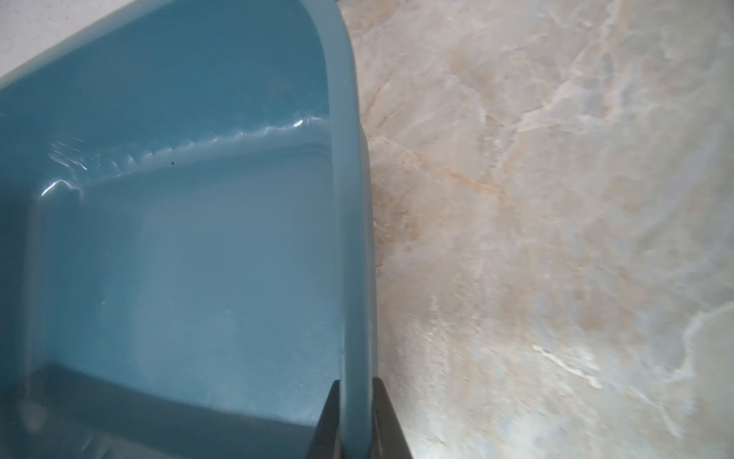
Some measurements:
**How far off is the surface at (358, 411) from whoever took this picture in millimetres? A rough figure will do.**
Approximately 65 millimetres

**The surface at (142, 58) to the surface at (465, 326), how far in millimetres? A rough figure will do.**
Approximately 198 millimetres

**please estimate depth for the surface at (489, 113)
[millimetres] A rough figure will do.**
Approximately 132 millimetres

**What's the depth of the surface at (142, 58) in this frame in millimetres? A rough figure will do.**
Approximately 122 millimetres

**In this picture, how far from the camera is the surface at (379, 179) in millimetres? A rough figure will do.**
Approximately 148 millimetres

